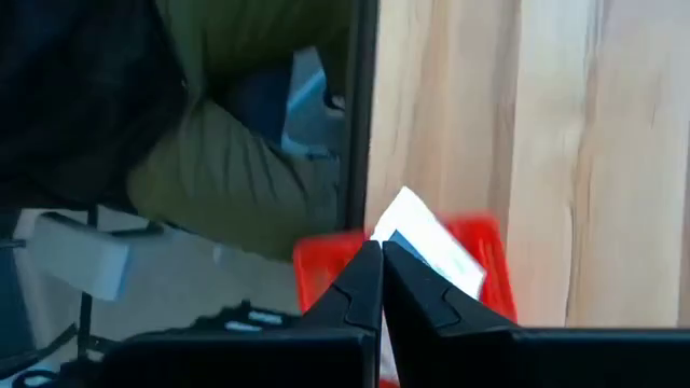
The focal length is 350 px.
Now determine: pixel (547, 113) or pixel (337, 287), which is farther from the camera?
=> Pixel (547, 113).
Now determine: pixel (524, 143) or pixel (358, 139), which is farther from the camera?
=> Pixel (358, 139).
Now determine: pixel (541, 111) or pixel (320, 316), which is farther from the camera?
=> Pixel (541, 111).
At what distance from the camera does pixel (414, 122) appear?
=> Roughly 23.1 cm.
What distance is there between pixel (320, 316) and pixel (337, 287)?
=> Roughly 1.2 cm.
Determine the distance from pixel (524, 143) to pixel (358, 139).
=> Roughly 10.5 cm.
